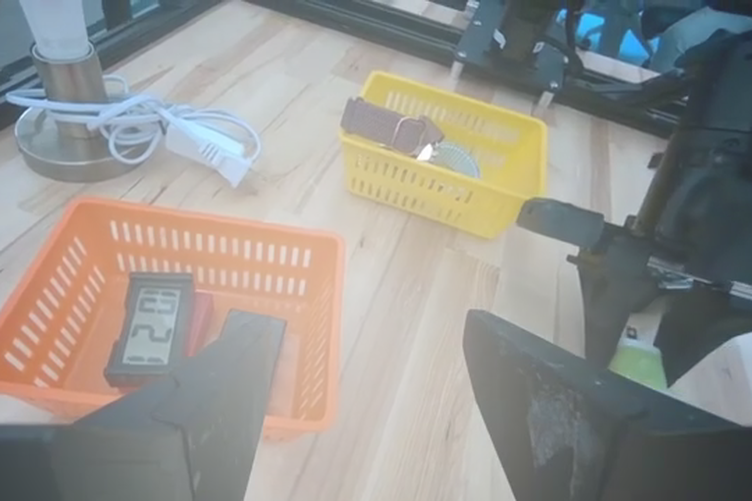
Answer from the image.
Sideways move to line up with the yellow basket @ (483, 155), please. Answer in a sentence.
To be in line with the yellow basket @ (483, 155), the fingertips should slide 12.5 centimetres to the right.
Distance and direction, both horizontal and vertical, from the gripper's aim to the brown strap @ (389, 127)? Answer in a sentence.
Aiming the tool tip at the brown strap @ (389, 127) without moving forward requires 2.9 centimetres to the right and 3.2 centimetres up.
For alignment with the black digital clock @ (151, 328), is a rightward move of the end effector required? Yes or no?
no
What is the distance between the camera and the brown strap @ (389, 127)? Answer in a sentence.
The distance between the lens and the brown strap @ (389, 127) is 31.9 centimetres.
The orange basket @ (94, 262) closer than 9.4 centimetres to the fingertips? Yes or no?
no
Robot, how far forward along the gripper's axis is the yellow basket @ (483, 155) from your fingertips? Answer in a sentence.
The approach-axis offset between the TCP and the yellow basket @ (483, 155) is 31.9 centimetres.
